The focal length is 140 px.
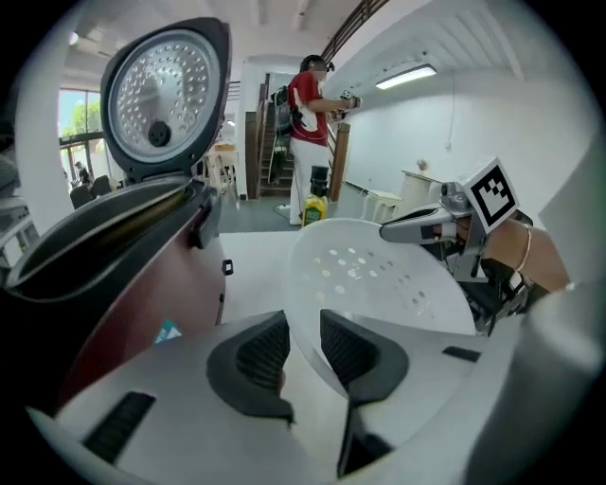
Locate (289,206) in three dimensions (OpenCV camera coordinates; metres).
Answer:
(-0.189, -0.494, 1.958)

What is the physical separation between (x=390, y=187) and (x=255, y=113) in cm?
266.0

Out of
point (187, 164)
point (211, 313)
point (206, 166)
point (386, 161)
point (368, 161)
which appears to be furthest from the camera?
point (368, 161)

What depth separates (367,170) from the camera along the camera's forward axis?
9.839ft

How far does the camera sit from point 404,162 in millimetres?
2057

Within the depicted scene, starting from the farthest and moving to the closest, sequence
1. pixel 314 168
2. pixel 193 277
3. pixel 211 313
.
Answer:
pixel 314 168
pixel 211 313
pixel 193 277

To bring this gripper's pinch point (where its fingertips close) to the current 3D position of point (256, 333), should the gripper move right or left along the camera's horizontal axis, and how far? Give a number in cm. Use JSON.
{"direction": "left", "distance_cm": 3.4}

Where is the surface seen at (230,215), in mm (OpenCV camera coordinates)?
(-934, -335, 1720)

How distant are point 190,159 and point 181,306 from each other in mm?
221

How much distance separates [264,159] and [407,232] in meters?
3.051

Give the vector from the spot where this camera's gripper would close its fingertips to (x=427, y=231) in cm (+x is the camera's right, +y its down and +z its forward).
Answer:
(15.1, -6.6, 3.8)

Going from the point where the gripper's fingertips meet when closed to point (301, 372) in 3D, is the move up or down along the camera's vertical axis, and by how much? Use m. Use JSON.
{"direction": "down", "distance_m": 0.111}

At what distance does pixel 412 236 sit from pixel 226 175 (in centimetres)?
254.9

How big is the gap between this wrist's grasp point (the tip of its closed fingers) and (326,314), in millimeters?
18

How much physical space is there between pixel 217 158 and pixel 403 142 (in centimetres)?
316.2

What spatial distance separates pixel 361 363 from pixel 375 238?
164 mm

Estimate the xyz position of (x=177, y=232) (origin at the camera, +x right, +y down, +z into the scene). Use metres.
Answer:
(-0.086, -0.006, 0.080)

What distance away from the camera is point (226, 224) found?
154.1 centimetres

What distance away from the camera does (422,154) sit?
66.27 inches

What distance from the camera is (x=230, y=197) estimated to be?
219.5cm

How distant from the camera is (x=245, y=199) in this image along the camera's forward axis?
2.112m

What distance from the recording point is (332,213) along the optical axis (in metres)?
1.975

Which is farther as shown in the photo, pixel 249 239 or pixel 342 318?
pixel 249 239

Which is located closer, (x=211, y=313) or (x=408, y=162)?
(x=211, y=313)

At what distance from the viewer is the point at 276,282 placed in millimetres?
267

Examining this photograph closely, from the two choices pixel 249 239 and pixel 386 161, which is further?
pixel 386 161

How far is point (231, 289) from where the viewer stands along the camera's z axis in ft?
0.797
